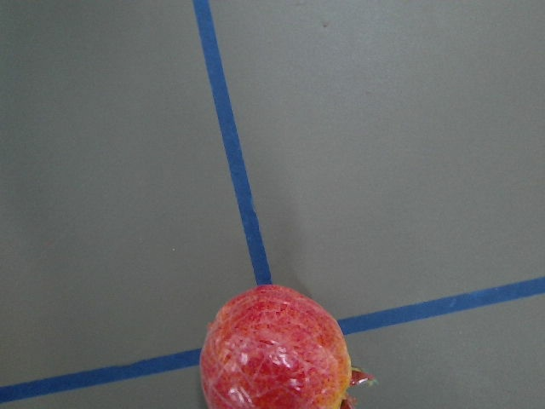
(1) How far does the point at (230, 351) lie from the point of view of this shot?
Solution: ~182 millimetres.
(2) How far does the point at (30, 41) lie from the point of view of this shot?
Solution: ~256 millimetres.
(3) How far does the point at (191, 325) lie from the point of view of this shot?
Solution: ~246 millimetres.
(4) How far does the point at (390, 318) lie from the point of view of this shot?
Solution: ~243 millimetres.
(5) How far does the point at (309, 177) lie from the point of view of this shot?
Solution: ~248 millimetres.
